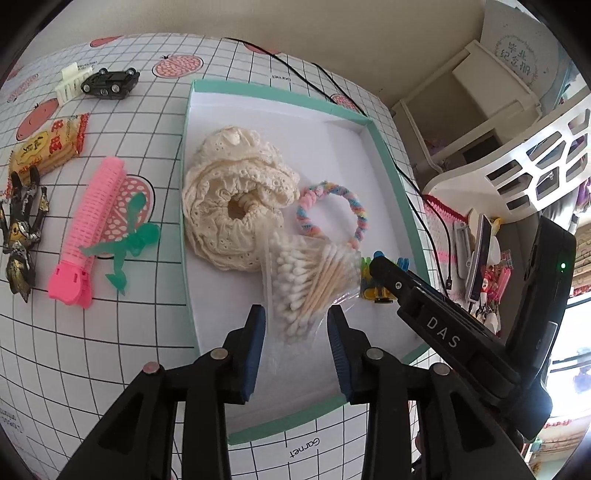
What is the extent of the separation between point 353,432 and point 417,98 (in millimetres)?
645

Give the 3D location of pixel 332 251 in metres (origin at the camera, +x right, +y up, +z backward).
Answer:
(0.025, 0.002, -0.151)

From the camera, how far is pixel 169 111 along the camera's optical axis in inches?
6.57

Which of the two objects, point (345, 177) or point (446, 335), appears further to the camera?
point (345, 177)

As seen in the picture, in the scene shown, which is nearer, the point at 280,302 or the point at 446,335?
the point at 446,335

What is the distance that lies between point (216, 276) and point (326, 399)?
0.431 feet

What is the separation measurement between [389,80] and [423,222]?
1.239 ft

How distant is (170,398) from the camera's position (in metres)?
0.060

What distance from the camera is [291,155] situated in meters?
0.212

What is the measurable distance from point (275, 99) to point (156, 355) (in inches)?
10.26

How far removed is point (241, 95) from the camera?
0.187 meters

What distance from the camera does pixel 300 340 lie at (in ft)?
0.461

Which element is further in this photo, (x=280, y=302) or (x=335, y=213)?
(x=335, y=213)

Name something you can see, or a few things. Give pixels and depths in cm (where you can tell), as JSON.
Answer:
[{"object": "cream lace scrunchie", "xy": [236, 207]}, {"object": "teal-rimmed tray", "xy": [225, 320], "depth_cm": 14.8}]

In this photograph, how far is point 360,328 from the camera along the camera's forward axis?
0.196m

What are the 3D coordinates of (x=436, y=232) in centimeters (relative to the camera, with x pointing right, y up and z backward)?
(23.5, 3.5, -32.3)

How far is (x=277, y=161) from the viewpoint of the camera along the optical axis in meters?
0.138

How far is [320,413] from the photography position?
13.2 centimetres
